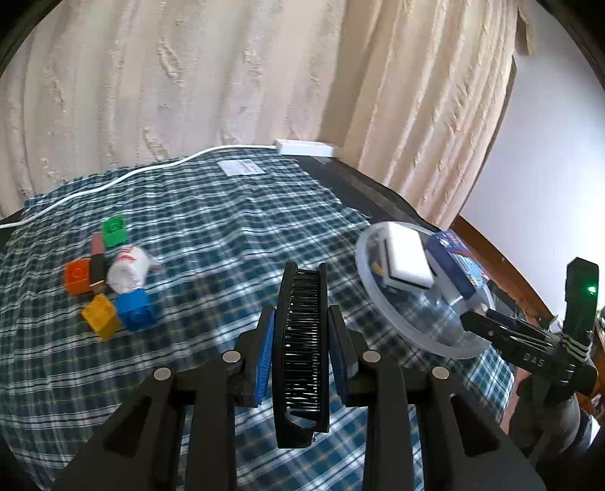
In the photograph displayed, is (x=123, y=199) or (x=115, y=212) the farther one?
(x=123, y=199)

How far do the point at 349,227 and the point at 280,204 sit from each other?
0.114m

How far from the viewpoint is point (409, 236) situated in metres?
0.270

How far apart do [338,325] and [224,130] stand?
0.491m

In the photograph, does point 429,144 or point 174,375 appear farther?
point 429,144

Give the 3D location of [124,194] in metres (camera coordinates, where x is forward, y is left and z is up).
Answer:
(0.304, 0.295, 0.098)

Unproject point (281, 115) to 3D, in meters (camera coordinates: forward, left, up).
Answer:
(0.490, 0.042, 0.332)

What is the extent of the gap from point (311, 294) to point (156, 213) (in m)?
0.280

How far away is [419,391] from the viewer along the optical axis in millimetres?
61

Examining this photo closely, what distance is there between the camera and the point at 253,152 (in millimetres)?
515

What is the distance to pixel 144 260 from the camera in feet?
0.635

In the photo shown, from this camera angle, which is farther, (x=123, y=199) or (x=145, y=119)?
(x=145, y=119)

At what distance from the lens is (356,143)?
0.547 m

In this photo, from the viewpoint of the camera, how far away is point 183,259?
239 millimetres

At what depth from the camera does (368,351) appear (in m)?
0.081

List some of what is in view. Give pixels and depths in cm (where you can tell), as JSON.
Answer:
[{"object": "white cable", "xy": [113, 182]}, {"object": "lipstick", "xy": [97, 257]}, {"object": "white roll", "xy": [126, 269], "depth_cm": 16.6}, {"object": "white label", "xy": [242, 166], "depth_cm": 44.5}, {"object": "bowl", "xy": [427, 332]}, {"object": "black comb", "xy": [302, 340], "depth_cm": 10.5}]

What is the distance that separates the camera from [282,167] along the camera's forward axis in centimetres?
47.5
